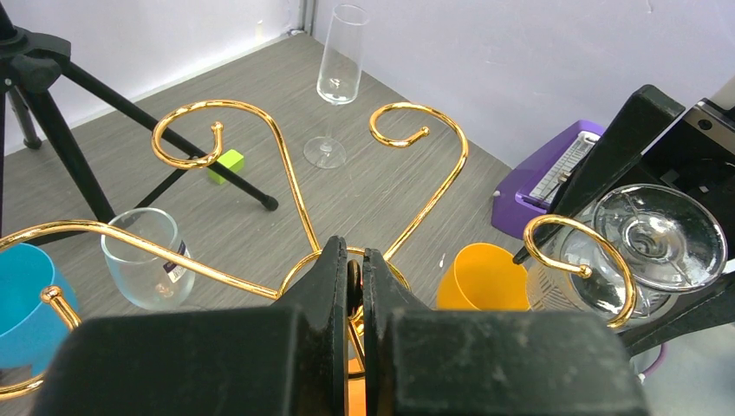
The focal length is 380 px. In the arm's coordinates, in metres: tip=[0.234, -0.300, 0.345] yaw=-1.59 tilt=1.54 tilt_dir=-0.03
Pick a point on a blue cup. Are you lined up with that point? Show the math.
Blue cup: at (34, 331)
Where the gripper would land if it went straight down: (299, 413)
Error right in the image: about -0.208 m
Error up in the image: about 0.023 m
Image right, in the arm's axes = (cos(yaw), sin(yaw)) = (cos(-1.59), sin(-1.59)) = (-0.019, -1.000)
Image up, in the arm's axes = (-sin(yaw), cos(yaw)) = (1.000, -0.019)
Move = error right * image right + error up * image up = -0.208 * (-0.019, -1.000) + 0.023 * (1.000, -0.019) = (0.027, 0.208) m
New position = tip + move = (0.234, -0.300) + (0.027, 0.208) = (0.261, -0.092) m
Length of the move = sqrt(0.027^2 + 0.208^2) = 0.210 m
Lined up (within 0.02 m)? 0.210 >= 0.02, so no
